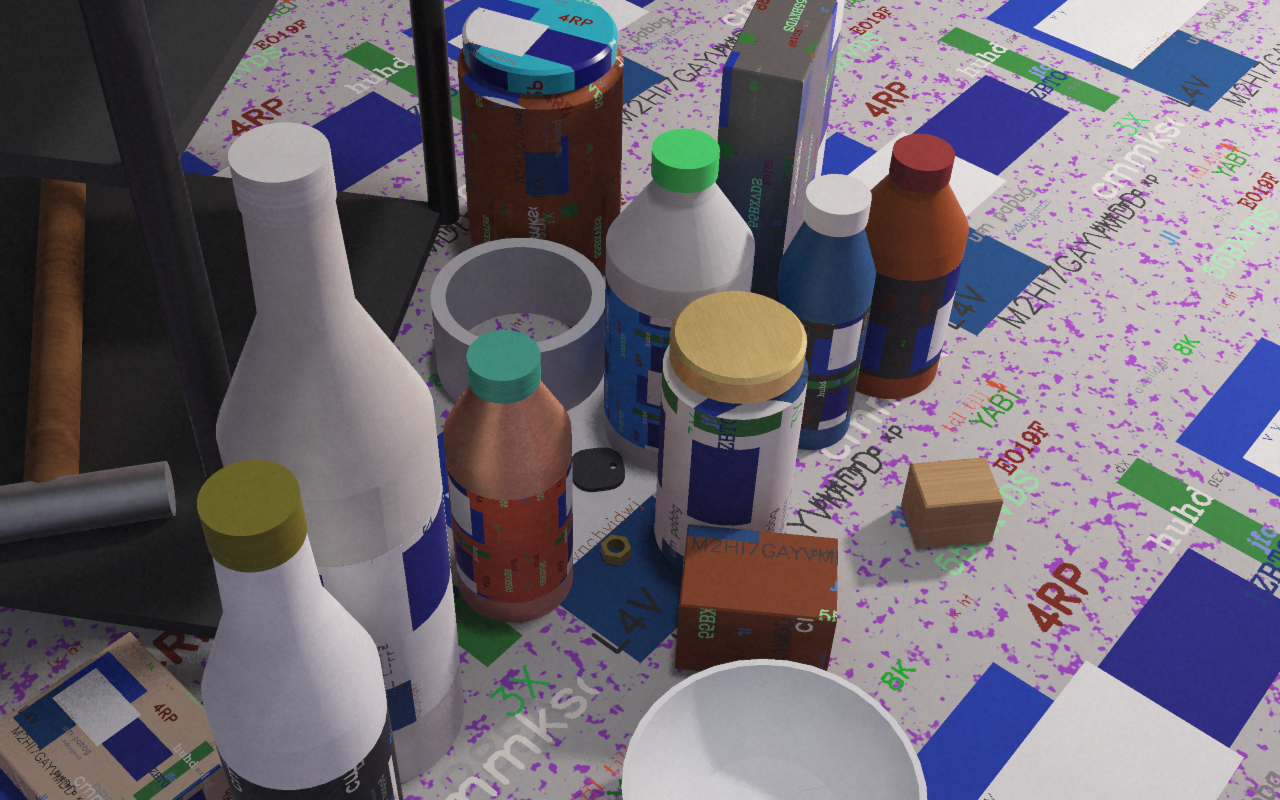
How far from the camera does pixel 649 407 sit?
0.743m

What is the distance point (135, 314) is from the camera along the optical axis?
2.731 ft

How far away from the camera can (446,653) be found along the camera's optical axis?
2.023 feet

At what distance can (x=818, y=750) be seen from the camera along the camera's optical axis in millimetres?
652

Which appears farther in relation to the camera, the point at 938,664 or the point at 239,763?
the point at 938,664

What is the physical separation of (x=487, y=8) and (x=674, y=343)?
0.261m

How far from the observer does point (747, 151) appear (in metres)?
0.746

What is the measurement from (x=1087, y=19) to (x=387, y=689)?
0.749m

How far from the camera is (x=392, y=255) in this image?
0.872m

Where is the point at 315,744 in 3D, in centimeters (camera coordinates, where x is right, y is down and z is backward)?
(-10.6, 11.3, -50.0)

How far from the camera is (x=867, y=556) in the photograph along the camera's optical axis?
0.739 meters

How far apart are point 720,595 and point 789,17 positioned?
0.289m

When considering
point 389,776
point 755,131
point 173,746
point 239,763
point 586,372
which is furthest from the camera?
point 586,372

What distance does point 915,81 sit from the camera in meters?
1.026

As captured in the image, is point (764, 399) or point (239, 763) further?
point (764, 399)

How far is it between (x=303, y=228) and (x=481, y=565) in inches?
10.03

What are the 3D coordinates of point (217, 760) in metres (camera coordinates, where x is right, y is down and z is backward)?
(-0.171, 0.146, -0.619)

